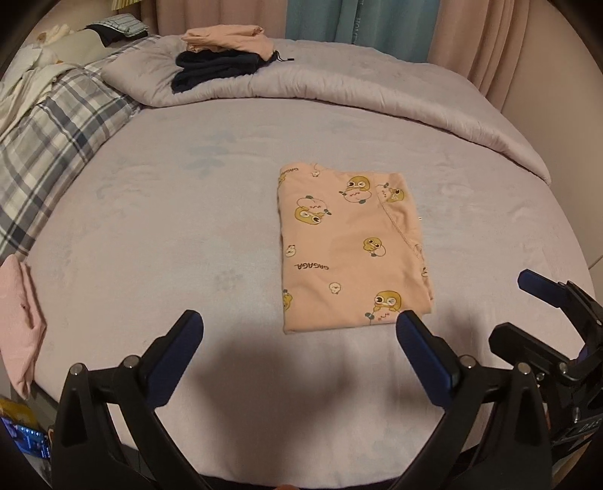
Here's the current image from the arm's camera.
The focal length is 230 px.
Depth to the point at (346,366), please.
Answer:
It's 18.9 cm away.
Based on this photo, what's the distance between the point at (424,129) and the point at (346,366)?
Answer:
The distance is about 55.4 cm.
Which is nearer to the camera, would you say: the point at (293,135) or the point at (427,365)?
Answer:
It's the point at (427,365).
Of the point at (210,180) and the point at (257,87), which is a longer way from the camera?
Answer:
The point at (257,87) lies farther out.
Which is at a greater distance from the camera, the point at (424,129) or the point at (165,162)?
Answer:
That's the point at (424,129).
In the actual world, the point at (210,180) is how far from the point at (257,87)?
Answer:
Straight line: 32.9 cm.
